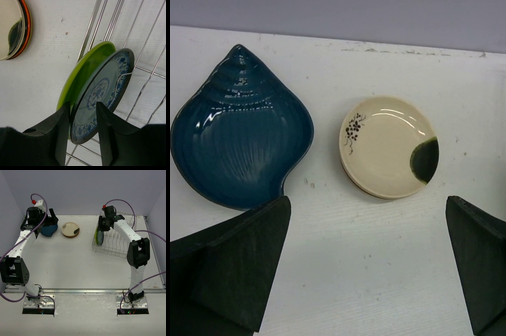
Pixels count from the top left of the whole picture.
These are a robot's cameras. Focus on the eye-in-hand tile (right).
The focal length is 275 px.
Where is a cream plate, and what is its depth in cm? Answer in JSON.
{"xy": [386, 147], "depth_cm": 40.3}
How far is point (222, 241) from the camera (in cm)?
8.6
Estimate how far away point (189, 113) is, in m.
0.32
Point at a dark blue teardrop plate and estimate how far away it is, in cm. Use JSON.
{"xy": [239, 129], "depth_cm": 33.6}
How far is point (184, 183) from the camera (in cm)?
34.0
